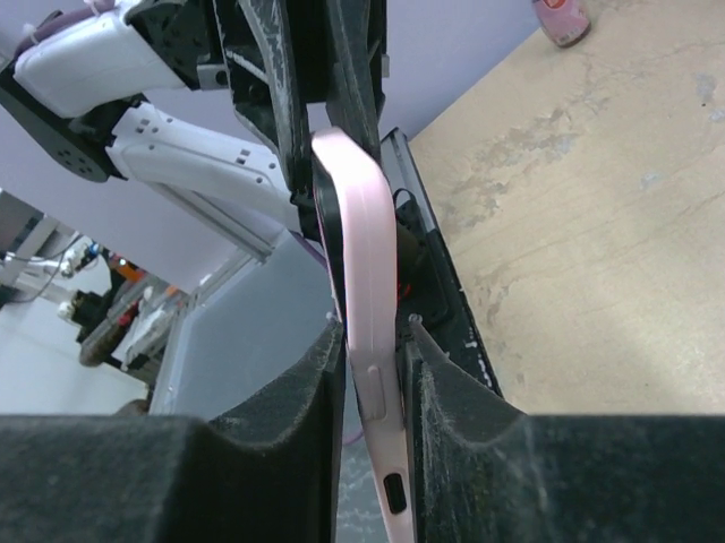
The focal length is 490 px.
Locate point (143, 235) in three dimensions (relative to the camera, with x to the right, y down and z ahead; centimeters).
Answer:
(-41.3, -6.7, 94.1)

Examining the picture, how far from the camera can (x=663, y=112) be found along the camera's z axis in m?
0.404

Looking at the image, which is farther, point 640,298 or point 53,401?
point 53,401

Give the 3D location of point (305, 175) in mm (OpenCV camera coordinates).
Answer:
(-16, -27, 142)

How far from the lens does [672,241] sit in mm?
338

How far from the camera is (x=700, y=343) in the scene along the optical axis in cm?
29.0

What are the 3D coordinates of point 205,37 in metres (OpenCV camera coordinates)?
(-0.090, -0.134, 0.285)

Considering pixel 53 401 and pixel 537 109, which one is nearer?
pixel 537 109

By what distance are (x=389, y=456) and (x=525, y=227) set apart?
1.186 feet

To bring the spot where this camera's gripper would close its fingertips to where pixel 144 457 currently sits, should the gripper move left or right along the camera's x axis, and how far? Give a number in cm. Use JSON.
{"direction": "left", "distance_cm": 1.8}

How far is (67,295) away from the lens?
5.121 feet

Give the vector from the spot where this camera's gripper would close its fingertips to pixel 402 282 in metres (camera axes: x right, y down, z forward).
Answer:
(0.038, -0.007, 0.357)

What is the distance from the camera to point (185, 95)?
674 millimetres

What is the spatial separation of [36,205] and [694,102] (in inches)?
39.31

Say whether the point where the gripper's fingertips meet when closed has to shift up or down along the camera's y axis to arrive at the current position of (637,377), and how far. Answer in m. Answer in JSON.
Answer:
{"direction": "down", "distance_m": 0.050}

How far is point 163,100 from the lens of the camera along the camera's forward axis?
673 mm

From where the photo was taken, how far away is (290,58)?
148 millimetres

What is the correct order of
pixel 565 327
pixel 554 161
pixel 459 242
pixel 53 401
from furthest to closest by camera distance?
1. pixel 53 401
2. pixel 459 242
3. pixel 554 161
4. pixel 565 327

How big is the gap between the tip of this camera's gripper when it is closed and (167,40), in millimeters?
254

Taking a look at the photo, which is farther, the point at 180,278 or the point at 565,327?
the point at 180,278

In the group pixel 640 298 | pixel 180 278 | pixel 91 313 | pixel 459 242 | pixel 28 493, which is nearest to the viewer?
pixel 28 493

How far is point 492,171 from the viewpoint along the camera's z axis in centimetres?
53.2

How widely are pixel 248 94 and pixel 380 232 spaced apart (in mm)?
114

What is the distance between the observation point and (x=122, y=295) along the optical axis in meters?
1.503

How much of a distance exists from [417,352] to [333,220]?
0.038 meters

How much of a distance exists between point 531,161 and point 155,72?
13.70 inches

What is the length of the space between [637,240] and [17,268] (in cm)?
121.6
